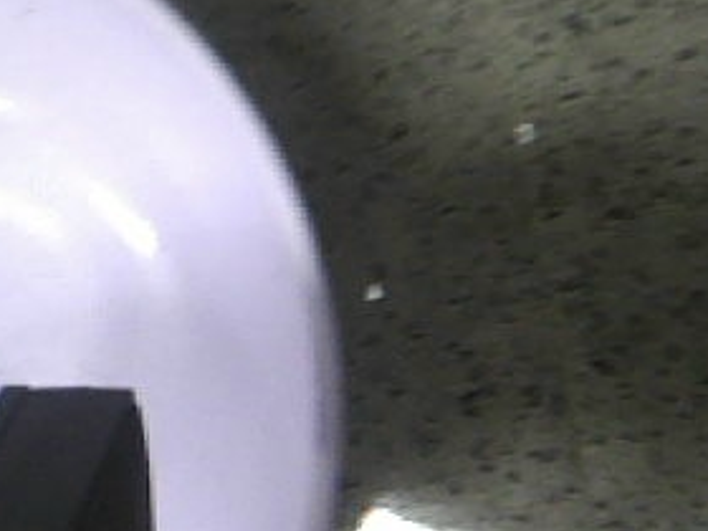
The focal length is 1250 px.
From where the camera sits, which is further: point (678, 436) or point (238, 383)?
point (678, 436)

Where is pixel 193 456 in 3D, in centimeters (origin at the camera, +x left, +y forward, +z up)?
(2.3, 18.6, -2.7)

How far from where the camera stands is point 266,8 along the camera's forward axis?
208 mm

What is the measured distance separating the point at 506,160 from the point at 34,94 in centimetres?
7.4

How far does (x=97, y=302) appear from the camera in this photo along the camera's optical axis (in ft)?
0.64

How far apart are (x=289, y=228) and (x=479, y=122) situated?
64 millimetres

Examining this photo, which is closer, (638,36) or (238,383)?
(238,383)

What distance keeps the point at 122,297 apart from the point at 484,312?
5.7 centimetres

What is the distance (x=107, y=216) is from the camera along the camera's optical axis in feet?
0.63

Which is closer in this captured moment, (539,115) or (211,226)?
(211,226)

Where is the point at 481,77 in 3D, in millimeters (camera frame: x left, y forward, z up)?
(-21, 204, 31)

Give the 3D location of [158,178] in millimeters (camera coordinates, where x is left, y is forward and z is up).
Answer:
(29, 187, 13)

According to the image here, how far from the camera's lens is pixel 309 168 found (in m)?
0.21

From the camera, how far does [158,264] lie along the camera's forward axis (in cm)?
18.9

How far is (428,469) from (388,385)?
0.01m

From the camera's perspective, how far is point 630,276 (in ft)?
0.66

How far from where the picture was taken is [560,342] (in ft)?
0.67

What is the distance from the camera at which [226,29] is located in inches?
8.23

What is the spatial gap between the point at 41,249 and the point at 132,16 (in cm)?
5.1

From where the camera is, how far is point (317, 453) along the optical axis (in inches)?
5.99
